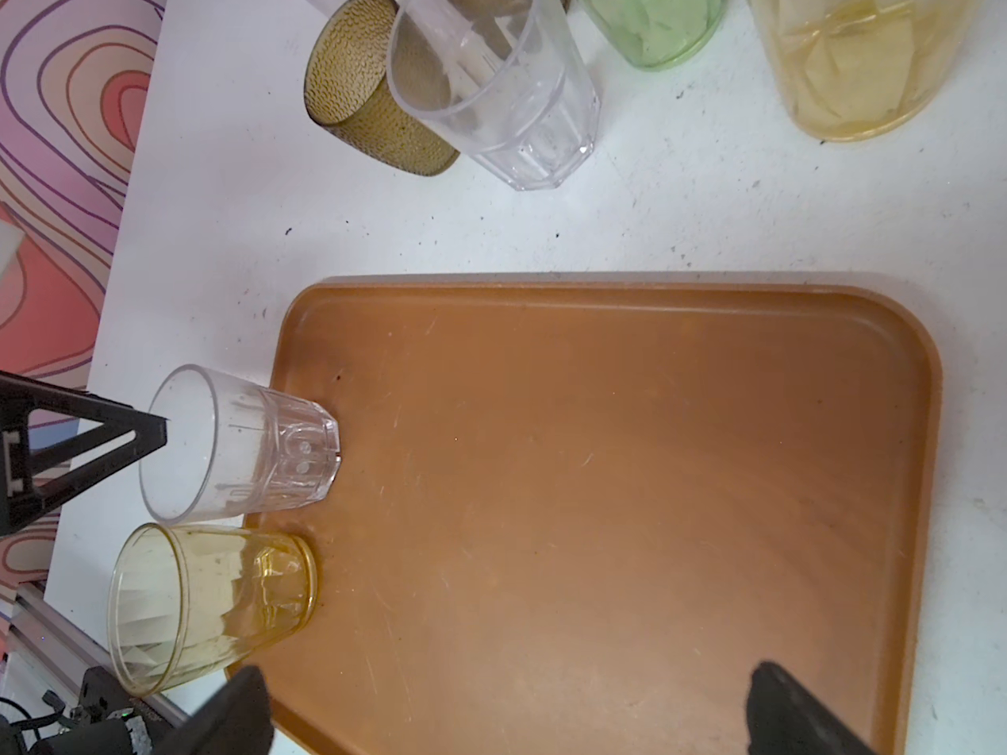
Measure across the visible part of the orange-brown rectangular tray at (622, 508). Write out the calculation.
Physical size: about 30.8 cm
Edges: (321, 569), (919, 582)
Size in the image = sqrt((919 - 321)^2 + (582 - 569)^2) = 598 px
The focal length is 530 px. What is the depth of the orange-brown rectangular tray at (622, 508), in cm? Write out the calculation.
Depth = focal length * physical size / size in the image = 530 * 30.8 / 598 = 27.3 cm
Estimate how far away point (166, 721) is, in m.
0.420
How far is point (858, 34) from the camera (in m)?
0.164
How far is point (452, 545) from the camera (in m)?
0.295
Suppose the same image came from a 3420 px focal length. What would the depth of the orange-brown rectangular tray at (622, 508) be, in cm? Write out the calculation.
Depth = focal length * physical size / size in the image = 3420 * 30.8 / 598 = 176.1 cm
